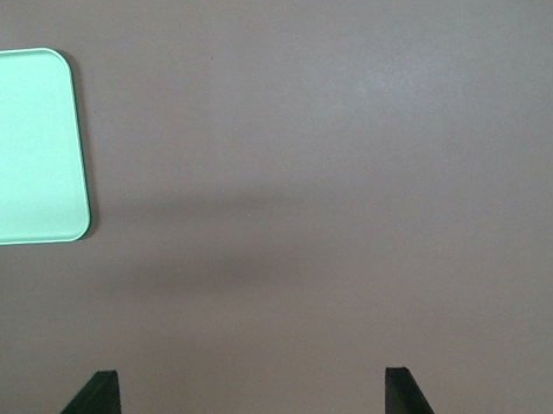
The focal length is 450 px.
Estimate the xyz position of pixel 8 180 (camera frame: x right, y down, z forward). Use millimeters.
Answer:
(-383, -38, 647)

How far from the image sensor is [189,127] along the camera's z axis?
0.62 m

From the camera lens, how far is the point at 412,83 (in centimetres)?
58.6

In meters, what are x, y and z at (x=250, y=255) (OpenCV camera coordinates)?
(-0.037, 0.070, 0.644)

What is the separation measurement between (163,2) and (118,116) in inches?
6.37

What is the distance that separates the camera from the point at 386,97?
59.2 centimetres

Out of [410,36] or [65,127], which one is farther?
[65,127]

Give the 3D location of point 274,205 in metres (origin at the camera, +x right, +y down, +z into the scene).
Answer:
(-0.002, -0.002, 0.629)

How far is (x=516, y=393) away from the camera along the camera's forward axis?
64.8 centimetres

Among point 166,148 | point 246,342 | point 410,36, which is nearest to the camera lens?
point 410,36

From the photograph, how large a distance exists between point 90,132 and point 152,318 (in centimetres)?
28.4

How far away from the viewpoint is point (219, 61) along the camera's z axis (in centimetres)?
60.1

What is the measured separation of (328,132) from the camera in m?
0.60

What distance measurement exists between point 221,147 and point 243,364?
32.3 centimetres

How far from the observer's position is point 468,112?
1.924 feet

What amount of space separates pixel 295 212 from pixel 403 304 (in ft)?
0.66

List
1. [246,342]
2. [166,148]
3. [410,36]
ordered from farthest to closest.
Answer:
1. [246,342]
2. [166,148]
3. [410,36]

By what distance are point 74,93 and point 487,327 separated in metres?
0.66

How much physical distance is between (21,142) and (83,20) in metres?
0.19

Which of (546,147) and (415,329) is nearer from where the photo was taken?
(546,147)

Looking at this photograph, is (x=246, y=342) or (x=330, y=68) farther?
(x=246, y=342)

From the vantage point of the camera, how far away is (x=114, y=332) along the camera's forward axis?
0.68 metres

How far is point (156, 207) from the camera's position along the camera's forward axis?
0.64m
